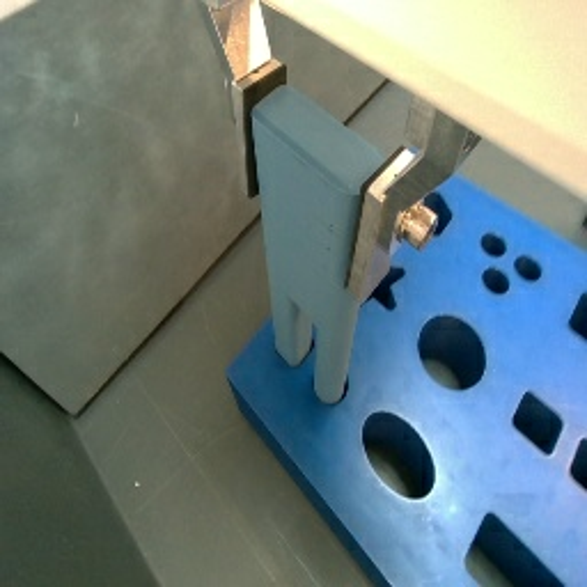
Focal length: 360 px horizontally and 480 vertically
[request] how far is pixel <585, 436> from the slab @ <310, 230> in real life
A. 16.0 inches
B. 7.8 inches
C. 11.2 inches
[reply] B. 7.8 inches
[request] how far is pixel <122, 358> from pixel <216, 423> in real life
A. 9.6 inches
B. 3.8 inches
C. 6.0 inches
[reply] B. 3.8 inches
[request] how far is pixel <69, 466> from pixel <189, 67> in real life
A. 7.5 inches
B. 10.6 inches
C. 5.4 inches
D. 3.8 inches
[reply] B. 10.6 inches
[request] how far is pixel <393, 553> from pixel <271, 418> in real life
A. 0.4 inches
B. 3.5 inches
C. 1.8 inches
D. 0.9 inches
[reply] B. 3.5 inches
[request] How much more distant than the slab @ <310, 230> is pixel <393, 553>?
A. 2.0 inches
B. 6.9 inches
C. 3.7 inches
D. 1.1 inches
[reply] A. 2.0 inches
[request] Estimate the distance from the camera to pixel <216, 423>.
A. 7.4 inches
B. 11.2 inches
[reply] B. 11.2 inches
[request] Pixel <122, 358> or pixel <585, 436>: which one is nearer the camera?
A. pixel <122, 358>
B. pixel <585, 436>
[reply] B. pixel <585, 436>
